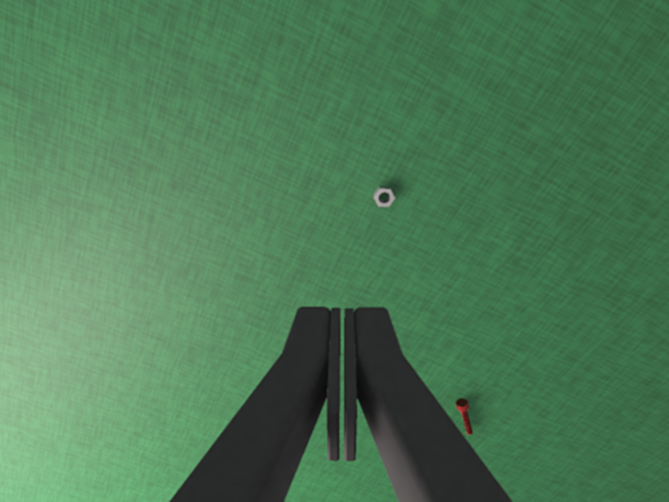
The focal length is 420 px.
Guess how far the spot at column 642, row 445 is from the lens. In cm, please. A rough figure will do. Roughly 41 cm.
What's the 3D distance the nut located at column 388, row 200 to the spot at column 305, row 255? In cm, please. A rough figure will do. Roughly 8 cm.
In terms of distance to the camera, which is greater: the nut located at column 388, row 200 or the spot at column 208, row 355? The spot at column 208, row 355.
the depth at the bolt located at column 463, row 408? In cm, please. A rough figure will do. Roughly 38 cm.
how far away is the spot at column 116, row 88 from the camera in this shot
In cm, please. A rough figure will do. Roughly 27 cm.
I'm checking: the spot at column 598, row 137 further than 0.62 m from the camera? No.
